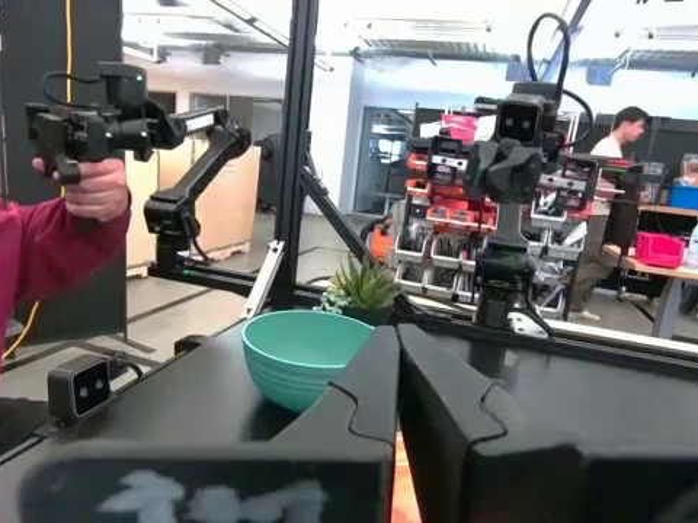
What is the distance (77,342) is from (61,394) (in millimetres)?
2410

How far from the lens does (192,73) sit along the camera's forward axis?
506.8cm

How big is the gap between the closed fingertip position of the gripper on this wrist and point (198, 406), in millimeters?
418

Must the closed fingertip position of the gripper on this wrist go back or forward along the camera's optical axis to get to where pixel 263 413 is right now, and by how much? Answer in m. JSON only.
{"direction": "forward", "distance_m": 0.359}

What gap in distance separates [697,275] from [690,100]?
3.112 m

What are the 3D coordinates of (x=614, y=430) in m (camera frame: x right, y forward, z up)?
(0.286, 0.503, -0.183)

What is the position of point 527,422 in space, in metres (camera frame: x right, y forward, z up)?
(0.024, 0.062, -0.021)

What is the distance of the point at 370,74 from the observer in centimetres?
505.6

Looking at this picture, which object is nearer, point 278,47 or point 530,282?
point 530,282

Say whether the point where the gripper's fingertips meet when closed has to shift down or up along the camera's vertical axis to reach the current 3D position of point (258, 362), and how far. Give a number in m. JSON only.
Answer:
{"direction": "down", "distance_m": 0.076}

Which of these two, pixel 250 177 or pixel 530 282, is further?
pixel 250 177

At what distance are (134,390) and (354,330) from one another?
0.245m

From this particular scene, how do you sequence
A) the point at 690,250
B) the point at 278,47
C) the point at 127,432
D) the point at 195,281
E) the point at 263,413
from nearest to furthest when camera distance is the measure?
the point at 127,432 < the point at 263,413 < the point at 195,281 < the point at 690,250 < the point at 278,47

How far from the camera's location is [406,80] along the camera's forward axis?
4.999 m

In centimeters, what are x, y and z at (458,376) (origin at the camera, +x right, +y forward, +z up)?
(1.8, 7.6, -1.9)

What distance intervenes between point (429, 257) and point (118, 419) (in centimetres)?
214.3

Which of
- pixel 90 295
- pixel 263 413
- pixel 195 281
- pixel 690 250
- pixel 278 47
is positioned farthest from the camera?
pixel 278 47

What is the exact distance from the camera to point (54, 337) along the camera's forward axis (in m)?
2.427

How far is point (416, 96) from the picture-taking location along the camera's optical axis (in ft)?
16.404

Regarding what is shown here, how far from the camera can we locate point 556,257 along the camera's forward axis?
7.026ft

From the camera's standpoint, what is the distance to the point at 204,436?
422 mm

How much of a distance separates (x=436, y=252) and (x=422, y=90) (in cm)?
305.3

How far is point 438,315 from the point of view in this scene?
774 mm

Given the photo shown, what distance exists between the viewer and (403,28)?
471.4 centimetres

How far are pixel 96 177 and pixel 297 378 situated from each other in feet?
1.062

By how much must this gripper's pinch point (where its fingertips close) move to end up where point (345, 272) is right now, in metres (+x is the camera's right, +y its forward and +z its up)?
(-0.015, 0.566, 0.004)

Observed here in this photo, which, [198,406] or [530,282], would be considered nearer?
[198,406]
